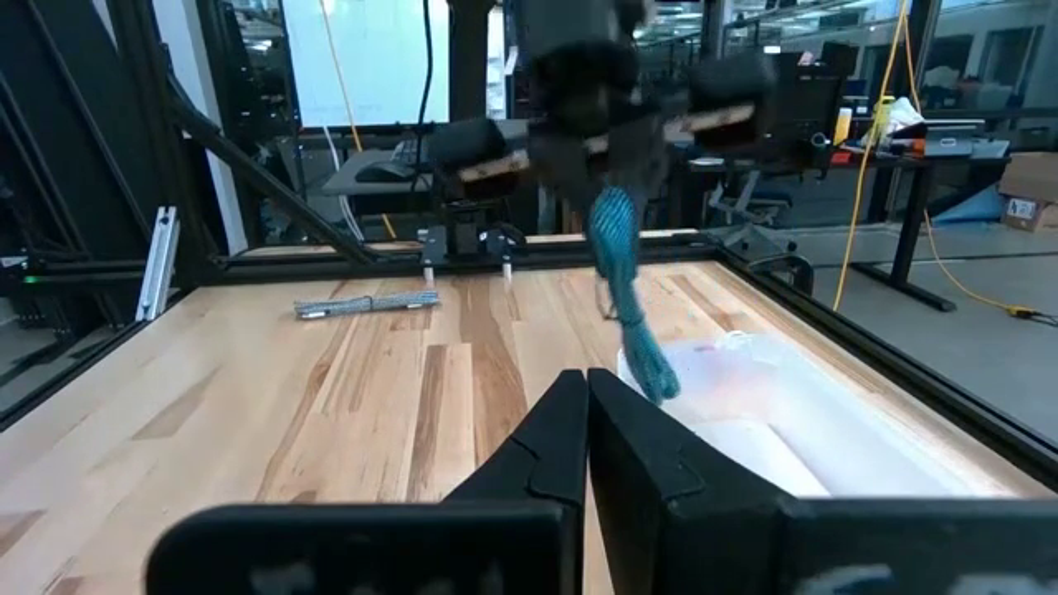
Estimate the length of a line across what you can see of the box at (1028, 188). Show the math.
Real size: about 52.7 cm
Opposite edges: (1028, 152), (1028, 230)
Size in pixels = 230 - 152 = 78 px
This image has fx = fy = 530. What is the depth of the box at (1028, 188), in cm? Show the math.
Depth = focal length * real size / size in pixels = 530 * 52.7 / 78 = 358.1 cm
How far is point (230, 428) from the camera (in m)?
0.41
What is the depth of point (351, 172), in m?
1.12
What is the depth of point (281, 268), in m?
0.72
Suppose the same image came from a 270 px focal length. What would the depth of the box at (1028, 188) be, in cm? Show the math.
Depth = focal length * real size / size in pixels = 270 * 52.7 / 78 = 182.4 cm
